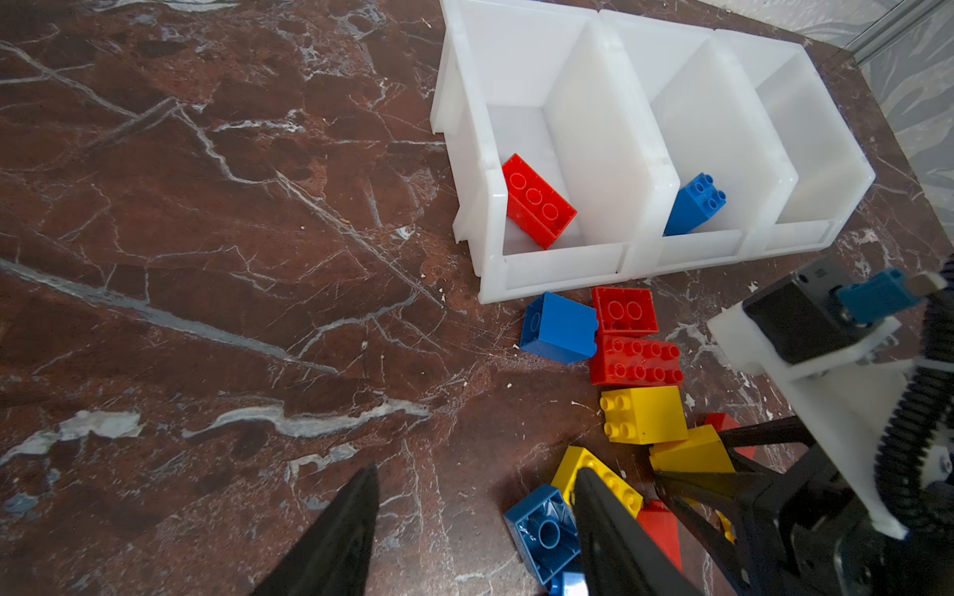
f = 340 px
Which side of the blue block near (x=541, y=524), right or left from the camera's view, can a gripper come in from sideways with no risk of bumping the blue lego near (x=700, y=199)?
Left.
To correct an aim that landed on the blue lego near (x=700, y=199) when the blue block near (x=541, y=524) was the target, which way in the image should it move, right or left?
Left.
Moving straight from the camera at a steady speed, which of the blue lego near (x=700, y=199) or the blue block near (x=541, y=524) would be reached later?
The blue lego.
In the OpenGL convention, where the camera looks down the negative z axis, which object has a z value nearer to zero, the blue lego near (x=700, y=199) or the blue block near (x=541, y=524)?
The blue block.
